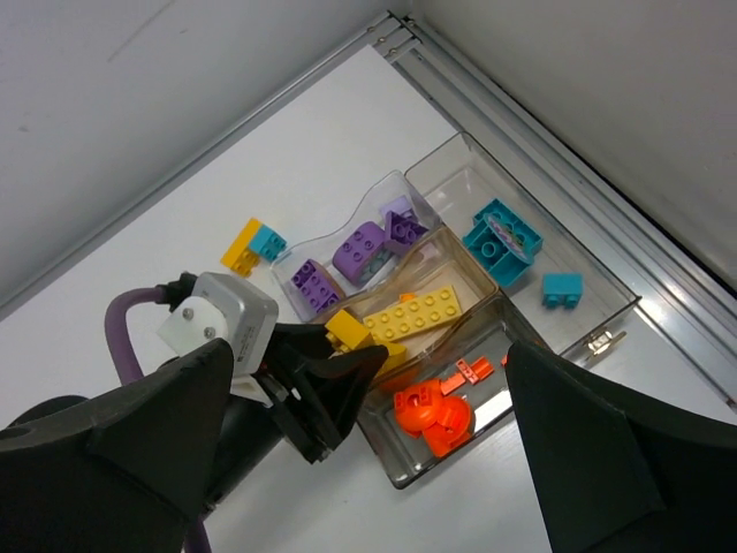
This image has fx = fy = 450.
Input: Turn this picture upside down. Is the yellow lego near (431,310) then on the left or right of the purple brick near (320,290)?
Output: left
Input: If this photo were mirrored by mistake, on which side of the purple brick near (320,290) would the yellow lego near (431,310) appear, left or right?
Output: left
